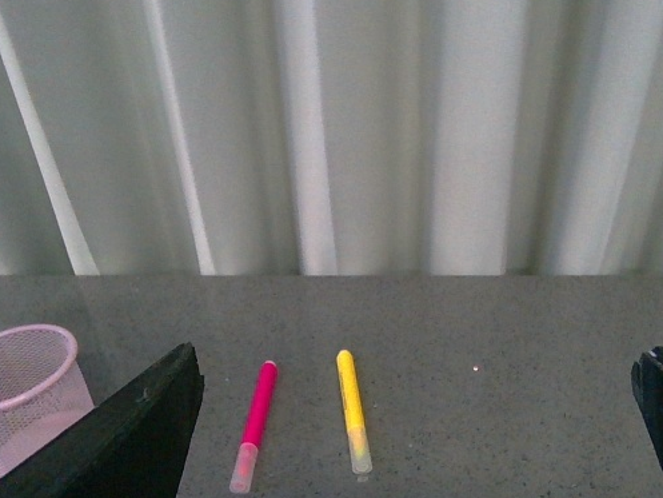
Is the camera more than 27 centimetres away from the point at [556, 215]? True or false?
True
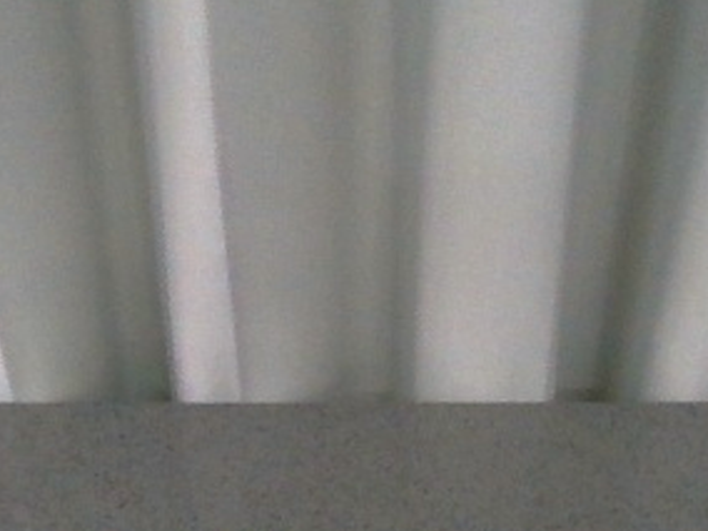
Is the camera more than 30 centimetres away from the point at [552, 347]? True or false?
True
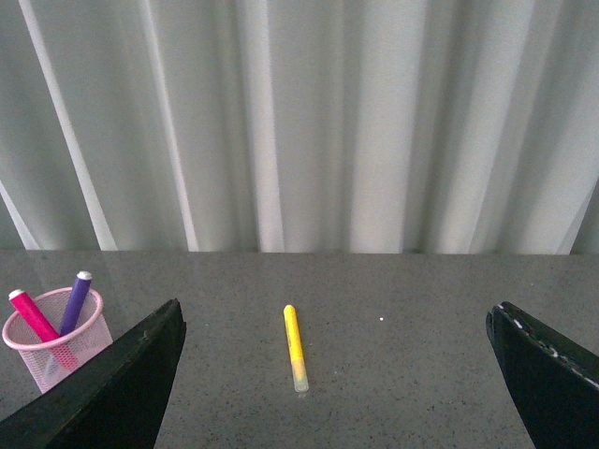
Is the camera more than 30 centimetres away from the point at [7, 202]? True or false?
True
